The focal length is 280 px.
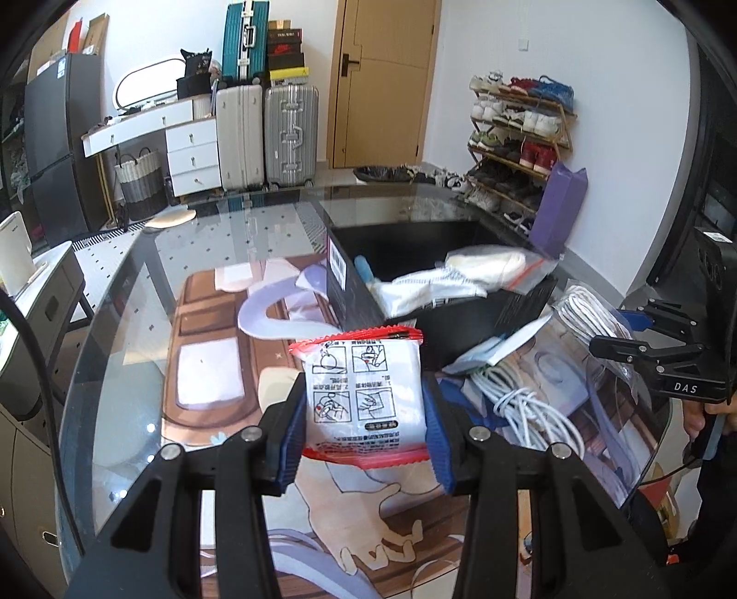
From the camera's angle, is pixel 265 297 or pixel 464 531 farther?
pixel 265 297

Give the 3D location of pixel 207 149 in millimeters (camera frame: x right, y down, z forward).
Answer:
(-1000, -982, 1374)

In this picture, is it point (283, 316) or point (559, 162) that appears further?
point (559, 162)

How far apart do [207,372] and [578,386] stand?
1.099 ft

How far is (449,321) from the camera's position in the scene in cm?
17.8

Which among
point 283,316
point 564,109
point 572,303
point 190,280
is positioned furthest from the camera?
point 564,109

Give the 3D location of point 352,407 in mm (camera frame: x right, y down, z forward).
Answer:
(-5, 38, 102)

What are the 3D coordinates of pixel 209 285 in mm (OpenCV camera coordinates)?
(-173, -23, 276)

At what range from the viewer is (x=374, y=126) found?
6.936 ft

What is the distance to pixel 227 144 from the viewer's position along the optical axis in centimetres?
140.1

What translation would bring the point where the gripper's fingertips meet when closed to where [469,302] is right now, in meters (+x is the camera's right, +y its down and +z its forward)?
(0.066, -0.037, 0.044)

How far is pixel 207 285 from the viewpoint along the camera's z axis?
276 millimetres

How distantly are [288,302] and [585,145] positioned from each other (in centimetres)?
174.1

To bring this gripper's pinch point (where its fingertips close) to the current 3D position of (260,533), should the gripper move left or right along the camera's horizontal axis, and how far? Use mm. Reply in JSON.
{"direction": "left", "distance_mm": 23}

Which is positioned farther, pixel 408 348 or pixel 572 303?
pixel 572 303

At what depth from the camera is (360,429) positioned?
3.84 inches

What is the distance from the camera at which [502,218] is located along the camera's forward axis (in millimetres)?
1580

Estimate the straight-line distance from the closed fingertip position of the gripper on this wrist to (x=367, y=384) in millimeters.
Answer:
22

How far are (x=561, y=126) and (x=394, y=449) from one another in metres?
1.692

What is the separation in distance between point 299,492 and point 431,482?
8.2cm

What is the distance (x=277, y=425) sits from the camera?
8.3cm

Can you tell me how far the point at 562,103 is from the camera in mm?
897

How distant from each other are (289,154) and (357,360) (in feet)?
6.068

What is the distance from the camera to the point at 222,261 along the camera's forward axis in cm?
32.6

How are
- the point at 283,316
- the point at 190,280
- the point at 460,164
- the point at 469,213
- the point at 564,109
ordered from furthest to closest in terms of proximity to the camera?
the point at 460,164, the point at 564,109, the point at 469,213, the point at 190,280, the point at 283,316

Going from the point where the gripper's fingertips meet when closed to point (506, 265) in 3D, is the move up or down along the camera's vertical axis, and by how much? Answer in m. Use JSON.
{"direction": "up", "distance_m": 0.068}

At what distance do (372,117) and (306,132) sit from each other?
2.775ft
